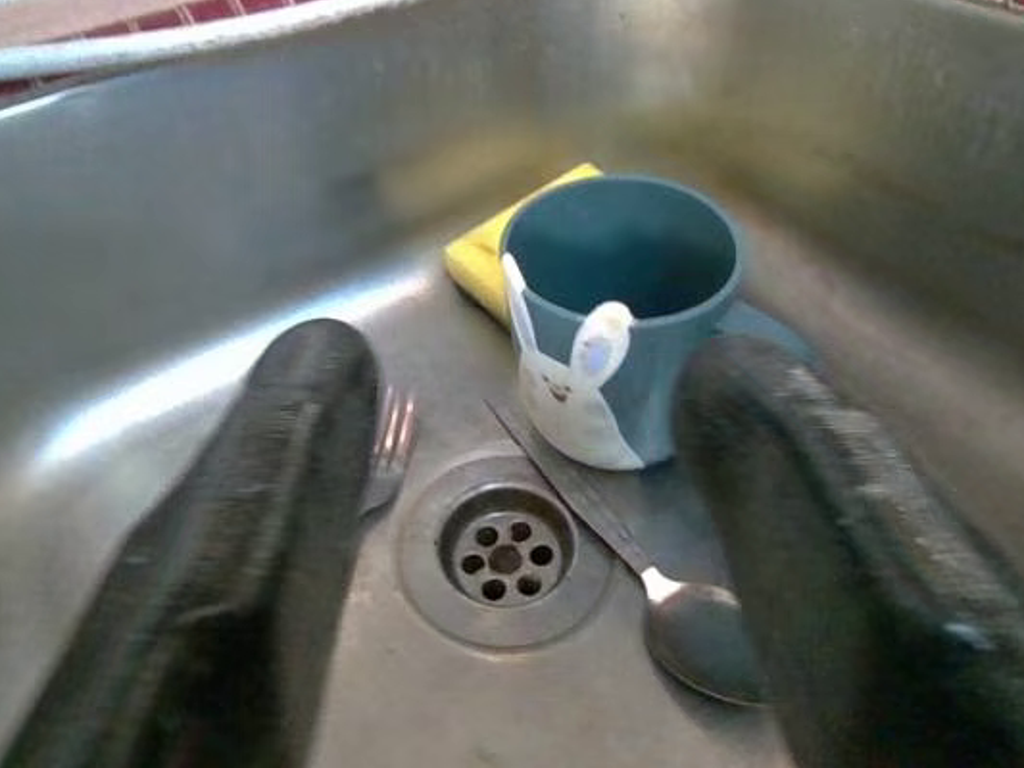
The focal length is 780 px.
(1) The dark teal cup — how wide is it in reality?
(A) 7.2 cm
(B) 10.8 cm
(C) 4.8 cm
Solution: A
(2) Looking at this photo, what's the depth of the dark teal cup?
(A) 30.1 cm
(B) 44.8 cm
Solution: A
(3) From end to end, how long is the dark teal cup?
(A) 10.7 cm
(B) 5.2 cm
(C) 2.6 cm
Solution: A
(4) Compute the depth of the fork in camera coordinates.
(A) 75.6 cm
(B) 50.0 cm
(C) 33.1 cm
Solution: C
